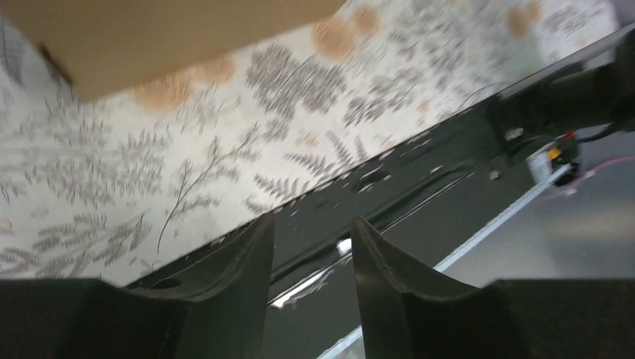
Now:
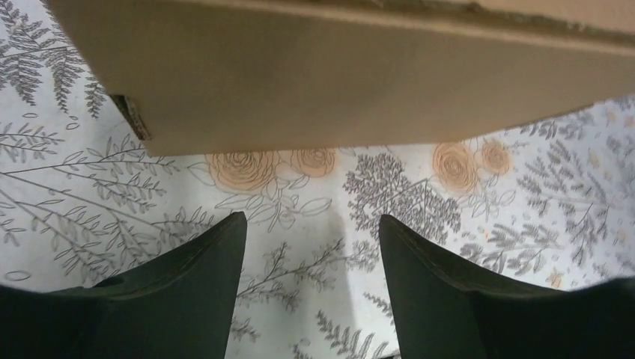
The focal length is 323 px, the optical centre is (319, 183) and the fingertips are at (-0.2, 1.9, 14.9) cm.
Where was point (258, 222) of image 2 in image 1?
[190, 128]
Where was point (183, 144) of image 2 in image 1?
[107, 84]
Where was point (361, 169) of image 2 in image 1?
[256, 63]
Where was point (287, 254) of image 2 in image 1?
[221, 144]
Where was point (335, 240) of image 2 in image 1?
[252, 123]
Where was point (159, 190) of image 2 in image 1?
[106, 126]
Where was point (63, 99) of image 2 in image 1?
out of view
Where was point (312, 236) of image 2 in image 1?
[234, 126]
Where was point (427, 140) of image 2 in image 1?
[306, 21]
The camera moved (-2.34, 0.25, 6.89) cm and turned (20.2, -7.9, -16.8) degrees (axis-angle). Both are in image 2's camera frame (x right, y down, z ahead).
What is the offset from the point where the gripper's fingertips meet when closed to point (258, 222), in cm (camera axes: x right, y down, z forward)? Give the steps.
Match in image 1: (190, 128)
Lens distortion: small
Corrected for the turn = (190, 128) rotated by (-20.2, 7.9, 16.8) degrees = (244, 215)
Shift in x = 244 - 258 = -14 px
Pixels from centre = 244 - 319 = -75 px
Depth = (focal length × move right - pixels from centre × move ahead) / shift = (323 × (-2.34) - (-75) × 6.89) / (-14) = (-755.82 - (-516.75)) / (-14) = -239.07 / (-14) = 17.1 cm
Right of the camera = (x - centre x) × depth / focal length = (258 - 319) × 17.1 / 323 = -3.2 cm
Down from the camera = (y - centre y) × depth / focal length = (222 - 183) × 17.1 / 323 = 2.1 cm
Offset = (right, down, depth) - fingertips = (-3.2, 2.1, 17.1) - (-0.2, 1.9, 14.9) = (-3.0, 0.2, 2.2) cm
Between the fingers? no
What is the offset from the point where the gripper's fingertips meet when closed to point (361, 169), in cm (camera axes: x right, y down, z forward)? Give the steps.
Match in image 1: (256, 63)
Lens distortion: small
Corrected for the turn = (256, 63) rotated by (-20.2, 7.9, 16.8) degrees = (322, 176)
Shift in x = 322 - 361 = -39 px
Pixels from centre = 322 - 319 = 3 px
Depth = (focal length × move right - pixels from centre × move ahead) / shift = (323 × (-2.34) - 3 × 6.89) / (-39) = (-755.82 - 20.67) / (-39) = -776.49 / (-39) = 19.9 cm
Right of the camera = (x - centre x) × depth / focal length = (361 - 319) × 19.9 / 323 = 2.6 cm
Down from the camera = (y - centre y) × depth / focal length = (169 - 183) × 19.9 / 323 = -0.9 cm
Offset = (right, down, depth) - fingertips = (2.6, -0.9, 19.9) - (-0.2, 1.9, 14.9) = (2.8, -2.8, 5.0) cm
Between the fingers? no
